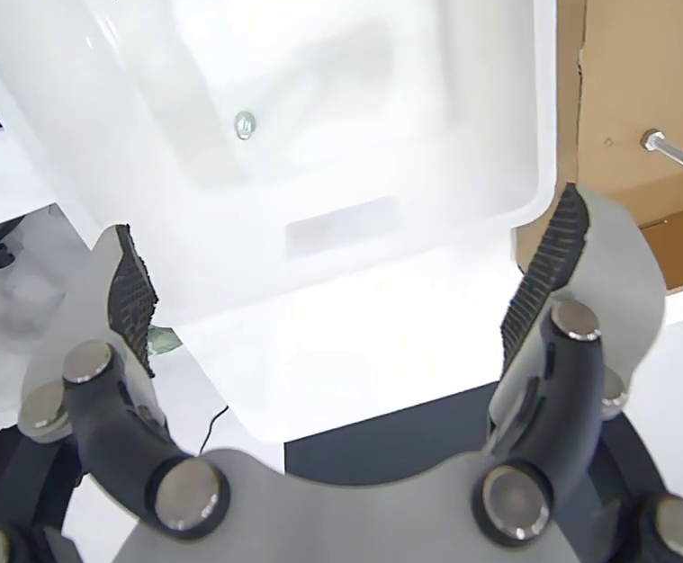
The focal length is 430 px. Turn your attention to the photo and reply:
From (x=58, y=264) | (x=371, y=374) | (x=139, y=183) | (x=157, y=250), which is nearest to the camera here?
(x=139, y=183)

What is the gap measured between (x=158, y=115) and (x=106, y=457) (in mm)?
212

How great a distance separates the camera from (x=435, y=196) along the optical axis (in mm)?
297

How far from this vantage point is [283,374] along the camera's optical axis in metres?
0.40

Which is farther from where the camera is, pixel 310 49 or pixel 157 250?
pixel 157 250

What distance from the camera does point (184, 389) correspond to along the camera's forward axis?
1.59 m

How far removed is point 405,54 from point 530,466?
0.22 m

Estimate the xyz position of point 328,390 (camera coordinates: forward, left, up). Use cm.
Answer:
(42.5, 1.7, -10.1)

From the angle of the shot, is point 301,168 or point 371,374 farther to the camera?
point 371,374

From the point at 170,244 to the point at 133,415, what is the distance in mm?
235

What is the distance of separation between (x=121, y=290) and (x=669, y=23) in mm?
325

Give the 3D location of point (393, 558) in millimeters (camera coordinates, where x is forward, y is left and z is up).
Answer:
(58, -6, -34)

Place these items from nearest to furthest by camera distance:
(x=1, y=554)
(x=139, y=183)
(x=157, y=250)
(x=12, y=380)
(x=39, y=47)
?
(x=1, y=554)
(x=39, y=47)
(x=139, y=183)
(x=157, y=250)
(x=12, y=380)

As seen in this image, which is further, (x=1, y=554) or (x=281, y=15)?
(x=281, y=15)

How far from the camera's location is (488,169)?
0.943 ft

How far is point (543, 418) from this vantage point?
0.236ft

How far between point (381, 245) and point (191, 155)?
0.13 metres

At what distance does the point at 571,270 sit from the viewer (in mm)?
89

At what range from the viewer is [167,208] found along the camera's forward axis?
27.4 cm

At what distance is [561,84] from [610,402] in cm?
18.2

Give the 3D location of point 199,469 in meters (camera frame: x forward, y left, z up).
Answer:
(0.064, 0.020, -0.025)

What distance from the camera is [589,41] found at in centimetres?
23.3

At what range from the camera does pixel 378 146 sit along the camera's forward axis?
0.873ft
